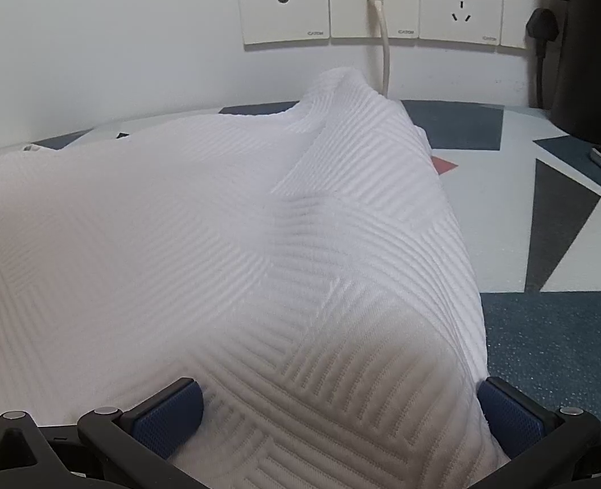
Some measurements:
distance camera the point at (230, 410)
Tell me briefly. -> The point at (230, 410) sits about 0.127 m away.
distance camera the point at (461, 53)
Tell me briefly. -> The point at (461, 53) sits about 0.384 m away.
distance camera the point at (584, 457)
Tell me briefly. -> The point at (584, 457) sits about 0.067 m away.
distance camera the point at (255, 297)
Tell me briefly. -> The point at (255, 297) sits about 0.158 m away.
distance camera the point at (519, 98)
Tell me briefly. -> The point at (519, 98) sits about 0.404 m away.
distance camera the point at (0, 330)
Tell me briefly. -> The point at (0, 330) sits about 0.159 m away.
